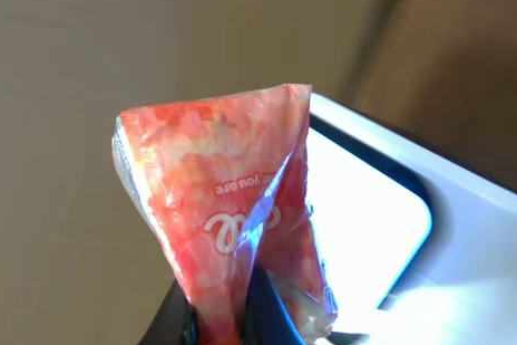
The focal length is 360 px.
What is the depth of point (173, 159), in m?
0.08
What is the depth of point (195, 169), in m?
0.08
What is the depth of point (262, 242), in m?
0.09
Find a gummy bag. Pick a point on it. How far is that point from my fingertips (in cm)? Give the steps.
Where the fingertips would meet: pixel (224, 286), depth ≈ 9.5 cm
Gummy bag: pixel (211, 152), depth ≈ 8.2 cm
Forward = object depth − fingertip depth = 8.2 − 9.5 = -1.3 cm
Right of the fingertips ≈ -0.3 cm
Down from the fingertips ≈ -3.5 cm
Distance = √(forward² + right² + down²) = √((-1.3)² + (-0.3)² + (-3.5)²) = 3.7 cm
